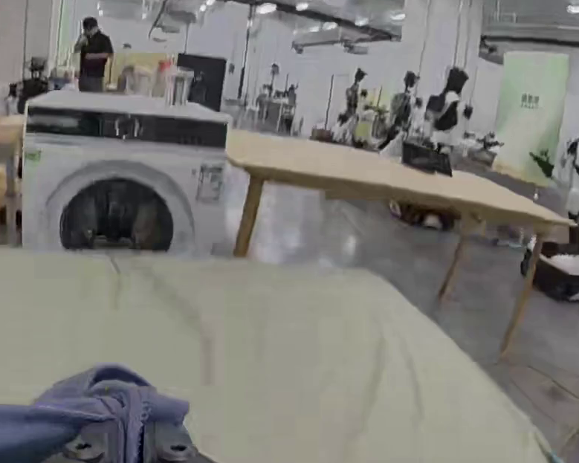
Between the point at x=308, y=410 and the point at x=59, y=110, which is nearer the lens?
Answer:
point at x=308, y=410
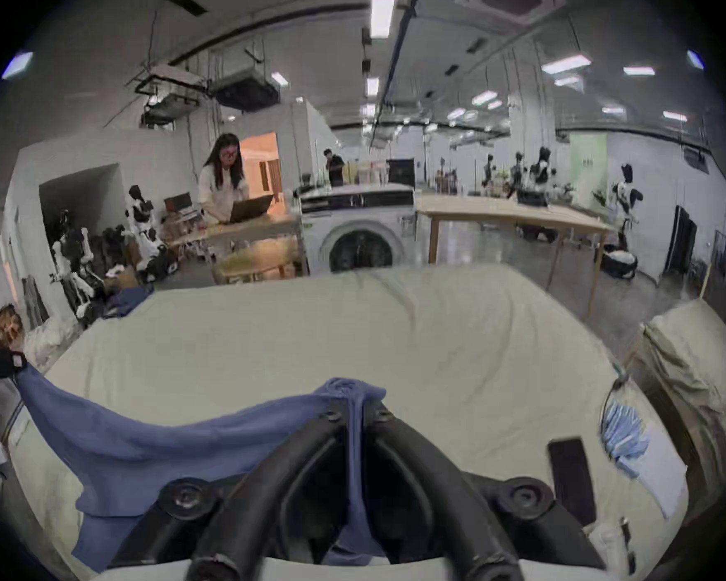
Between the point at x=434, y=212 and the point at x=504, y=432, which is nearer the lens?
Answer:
point at x=504, y=432
